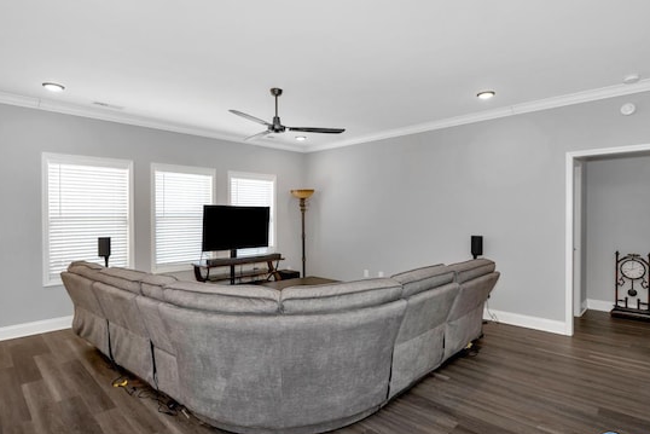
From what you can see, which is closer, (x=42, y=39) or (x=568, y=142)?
(x=42, y=39)

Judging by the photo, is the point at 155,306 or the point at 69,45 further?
the point at 69,45

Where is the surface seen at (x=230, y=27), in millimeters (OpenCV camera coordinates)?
(-689, -1382, 2689)

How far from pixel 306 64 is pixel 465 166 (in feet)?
9.44

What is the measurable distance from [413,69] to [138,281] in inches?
118

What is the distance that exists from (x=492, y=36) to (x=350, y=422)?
3015mm

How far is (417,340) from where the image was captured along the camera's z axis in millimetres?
2761

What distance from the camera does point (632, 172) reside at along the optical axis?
16.6 ft

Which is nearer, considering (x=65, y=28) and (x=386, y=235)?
(x=65, y=28)

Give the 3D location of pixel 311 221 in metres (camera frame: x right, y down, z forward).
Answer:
(-0.27, 0.10, 7.36)

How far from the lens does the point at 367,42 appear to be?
2921mm

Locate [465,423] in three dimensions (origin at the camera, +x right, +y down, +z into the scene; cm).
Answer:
(96, 141, 246)

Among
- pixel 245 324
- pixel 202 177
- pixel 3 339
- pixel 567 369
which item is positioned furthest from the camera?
pixel 202 177

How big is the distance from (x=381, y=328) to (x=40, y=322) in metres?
4.41

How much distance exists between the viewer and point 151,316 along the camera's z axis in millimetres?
2514

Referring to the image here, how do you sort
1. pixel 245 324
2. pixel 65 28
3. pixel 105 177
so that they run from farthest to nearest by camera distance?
pixel 105 177
pixel 65 28
pixel 245 324

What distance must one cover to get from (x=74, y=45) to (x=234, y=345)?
273 cm

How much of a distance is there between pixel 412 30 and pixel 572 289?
138 inches

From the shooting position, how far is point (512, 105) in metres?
4.56

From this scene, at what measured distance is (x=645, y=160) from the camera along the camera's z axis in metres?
4.95

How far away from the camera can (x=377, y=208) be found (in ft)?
20.4

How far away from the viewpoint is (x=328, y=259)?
7.05 metres

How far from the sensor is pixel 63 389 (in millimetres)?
3011
